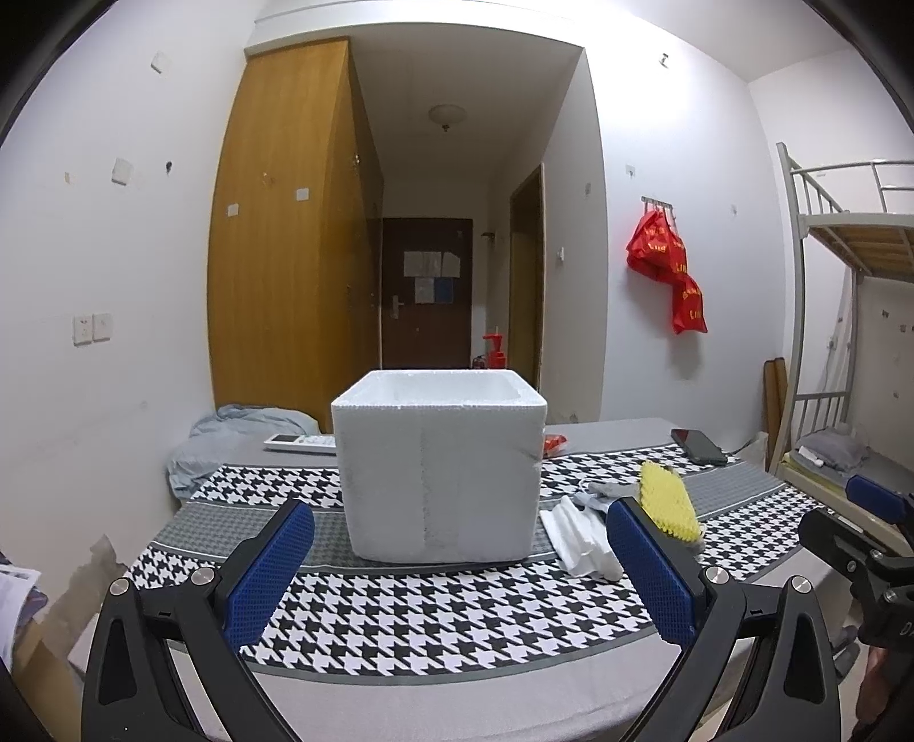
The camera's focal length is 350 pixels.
Is the white foam box's width under 9 centimeters? Answer yes or no.
No
Next: the blue-grey cloth at (217, 434) or the white foam box, which is closer to the camera? Reply in plain English.
Between the blue-grey cloth at (217, 434) and the white foam box, the one more in the foreground is the white foam box.
